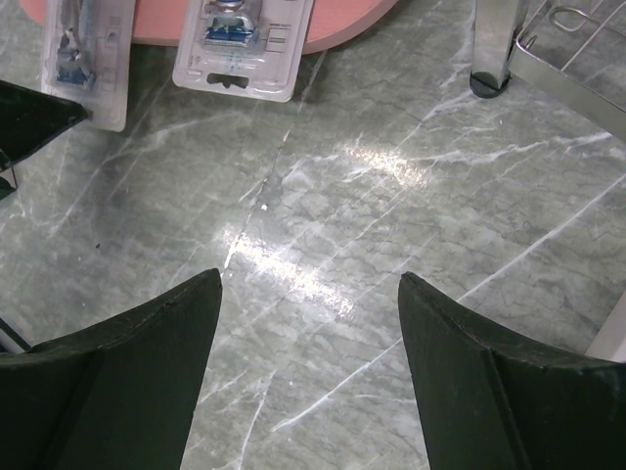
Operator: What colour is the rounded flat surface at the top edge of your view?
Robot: It is pink.
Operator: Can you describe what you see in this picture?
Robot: Two dark gripper fingers reach over a grey marbled surface, with clear plastic packages on a rounded board at the top and part of a metal wire rack at the upper right.
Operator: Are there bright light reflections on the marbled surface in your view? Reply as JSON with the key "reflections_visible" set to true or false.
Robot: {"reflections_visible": true}
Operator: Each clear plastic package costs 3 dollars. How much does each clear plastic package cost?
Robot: Each package costs 3 dollars.
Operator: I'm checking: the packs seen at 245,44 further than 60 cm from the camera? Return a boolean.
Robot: False
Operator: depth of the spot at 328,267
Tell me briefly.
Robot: Depth: 28.2 cm.
